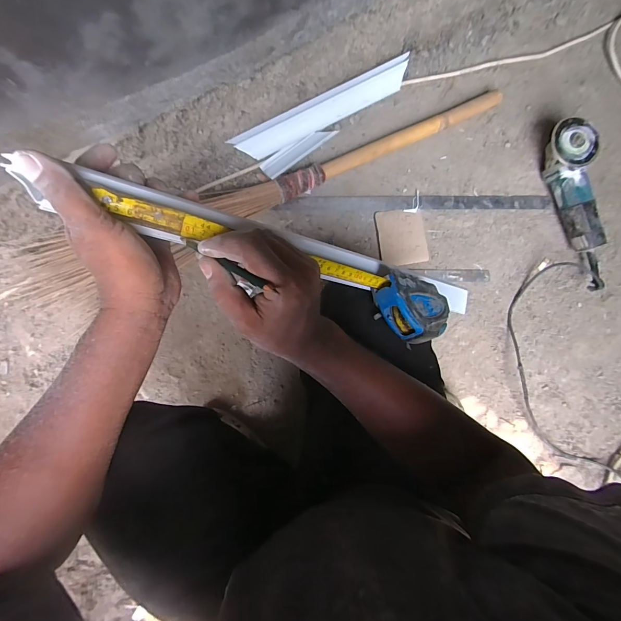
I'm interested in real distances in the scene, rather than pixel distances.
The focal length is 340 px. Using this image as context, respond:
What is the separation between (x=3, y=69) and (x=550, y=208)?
96.1 centimetres

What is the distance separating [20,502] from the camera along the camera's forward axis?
0.823 ft

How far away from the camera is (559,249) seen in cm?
76.6

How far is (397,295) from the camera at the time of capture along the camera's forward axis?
398 mm

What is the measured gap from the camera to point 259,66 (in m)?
0.57

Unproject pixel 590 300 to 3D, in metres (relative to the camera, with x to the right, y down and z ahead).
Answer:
(0.622, -0.022, 0.765)

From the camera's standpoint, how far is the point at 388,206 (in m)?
0.76

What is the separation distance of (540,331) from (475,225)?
0.28 meters

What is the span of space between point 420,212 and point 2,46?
697 mm

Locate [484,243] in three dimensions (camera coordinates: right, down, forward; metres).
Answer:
(0.389, -0.149, 0.766)

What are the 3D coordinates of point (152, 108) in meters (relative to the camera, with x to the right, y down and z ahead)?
(-0.248, -0.316, 0.535)

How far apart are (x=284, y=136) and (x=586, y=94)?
695 millimetres

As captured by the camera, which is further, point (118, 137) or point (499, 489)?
point (118, 137)

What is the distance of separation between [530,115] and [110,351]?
949mm

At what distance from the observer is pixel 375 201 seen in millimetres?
762

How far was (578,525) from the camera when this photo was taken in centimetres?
24.5

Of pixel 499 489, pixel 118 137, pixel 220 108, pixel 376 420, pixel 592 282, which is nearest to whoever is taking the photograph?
pixel 499 489

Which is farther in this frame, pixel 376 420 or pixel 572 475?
pixel 572 475

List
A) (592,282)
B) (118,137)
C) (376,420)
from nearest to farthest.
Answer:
(376,420) < (118,137) < (592,282)

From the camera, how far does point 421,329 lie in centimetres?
40.0

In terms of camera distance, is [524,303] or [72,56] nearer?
[72,56]

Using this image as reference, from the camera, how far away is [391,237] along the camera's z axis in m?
0.75

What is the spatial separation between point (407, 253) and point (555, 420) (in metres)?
0.49
